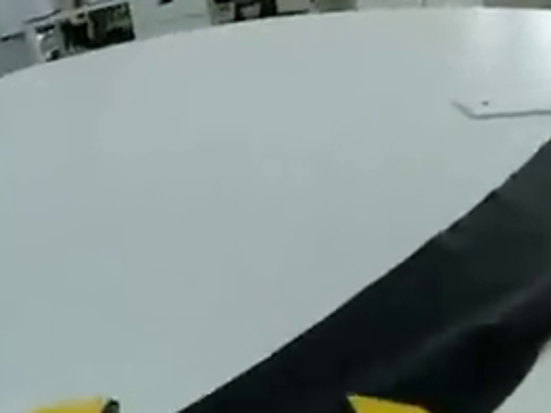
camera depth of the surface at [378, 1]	220.1 centimetres
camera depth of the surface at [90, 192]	38.3 centimetres
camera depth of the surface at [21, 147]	50.3 centimetres
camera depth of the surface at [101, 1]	193.2 centimetres
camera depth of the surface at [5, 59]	226.1 centimetres
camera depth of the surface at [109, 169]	41.3 centimetres
